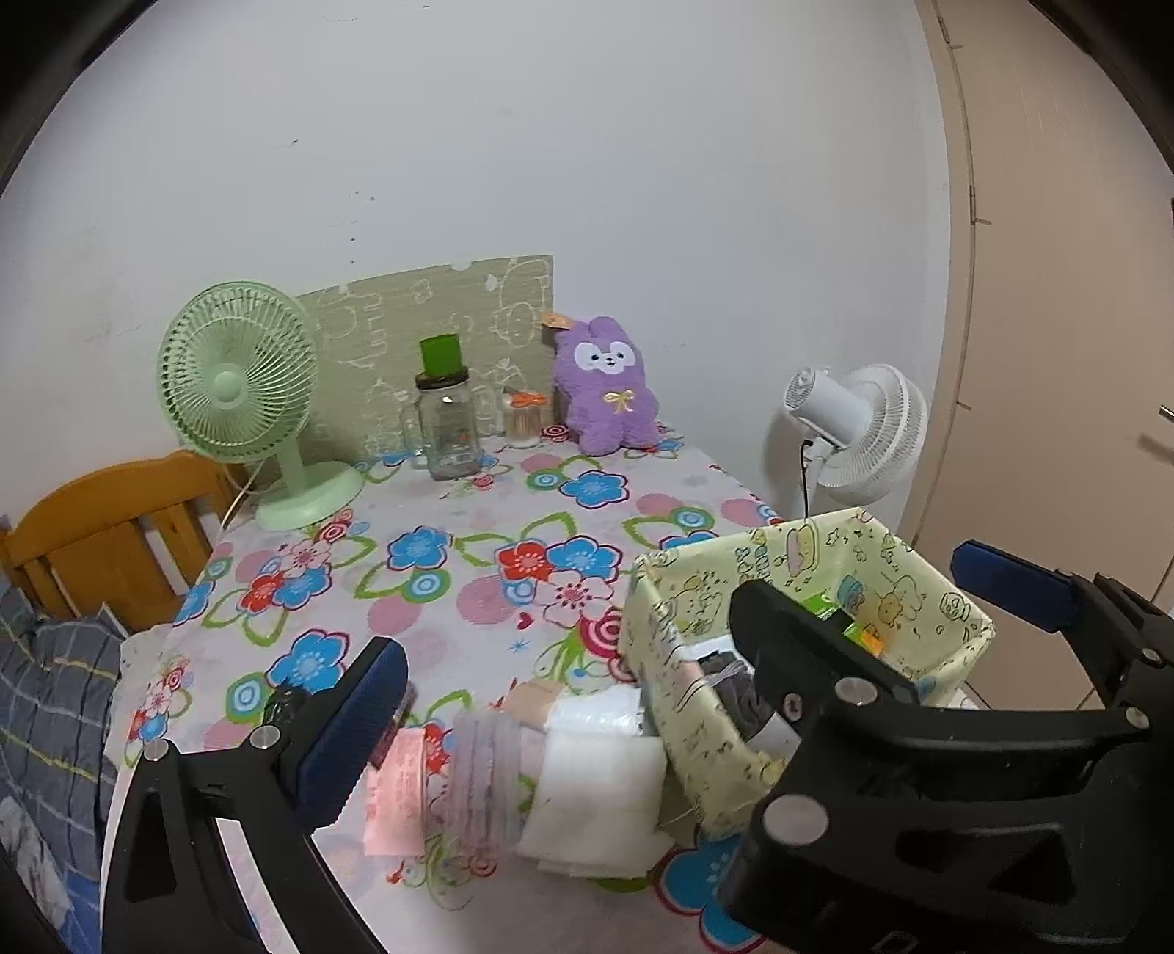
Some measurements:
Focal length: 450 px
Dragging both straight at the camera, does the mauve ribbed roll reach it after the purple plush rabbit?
No
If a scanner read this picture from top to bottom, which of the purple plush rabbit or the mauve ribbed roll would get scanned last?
The mauve ribbed roll
